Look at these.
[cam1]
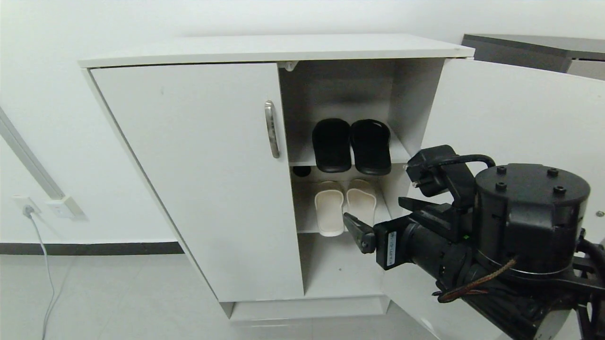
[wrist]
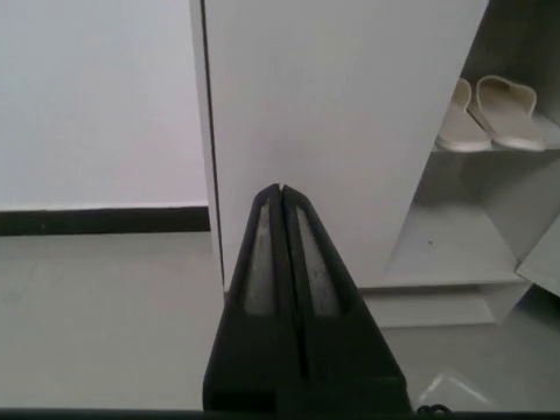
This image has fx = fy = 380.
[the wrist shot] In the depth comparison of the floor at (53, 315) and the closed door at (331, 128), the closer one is the closed door.
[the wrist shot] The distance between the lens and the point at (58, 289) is 69.7 cm.
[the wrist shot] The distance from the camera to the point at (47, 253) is 75.2 cm.
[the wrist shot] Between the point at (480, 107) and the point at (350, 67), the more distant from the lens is the point at (480, 107).
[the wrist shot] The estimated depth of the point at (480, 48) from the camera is 63.1 cm.
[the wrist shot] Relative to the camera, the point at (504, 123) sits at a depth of 53.1 cm.
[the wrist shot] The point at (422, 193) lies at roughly 74.8 cm from the camera.
